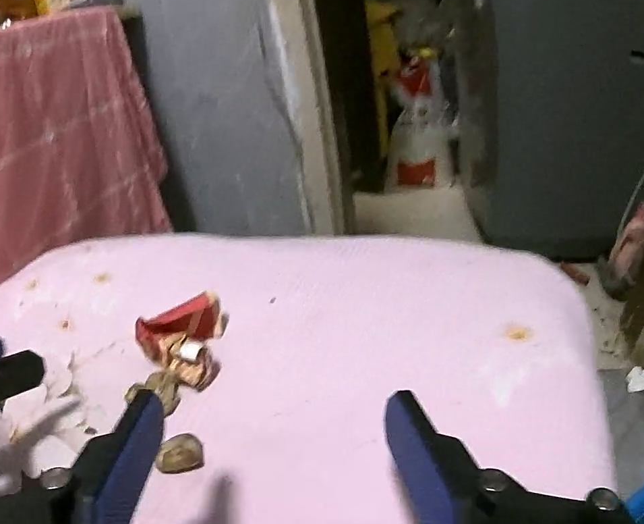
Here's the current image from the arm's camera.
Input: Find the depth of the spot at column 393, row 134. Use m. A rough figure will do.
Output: 1.48 m
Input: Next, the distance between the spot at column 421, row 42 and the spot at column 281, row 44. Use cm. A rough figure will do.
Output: 105 cm
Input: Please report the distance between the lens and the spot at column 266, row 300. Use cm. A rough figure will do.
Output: 24 cm
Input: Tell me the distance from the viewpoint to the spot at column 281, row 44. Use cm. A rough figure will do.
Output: 54 cm
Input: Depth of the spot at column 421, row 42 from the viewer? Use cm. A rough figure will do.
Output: 136 cm
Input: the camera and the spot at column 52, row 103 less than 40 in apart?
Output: Yep
